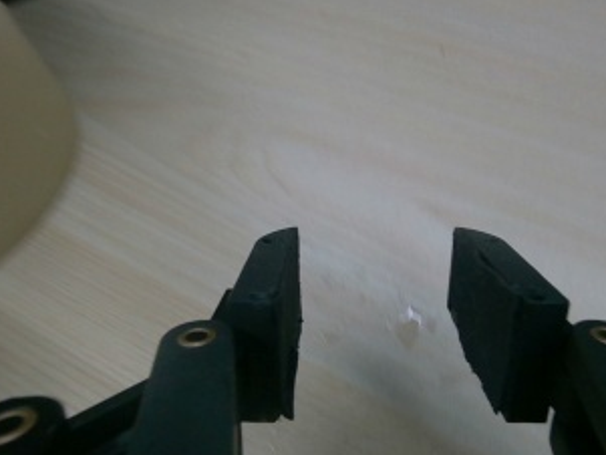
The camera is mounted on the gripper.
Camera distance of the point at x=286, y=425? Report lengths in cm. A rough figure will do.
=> 13cm
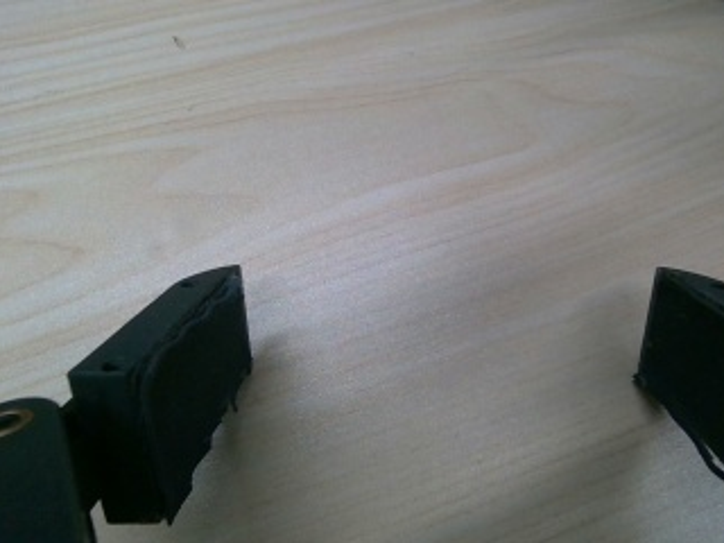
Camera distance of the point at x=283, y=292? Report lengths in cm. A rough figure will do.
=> 13cm
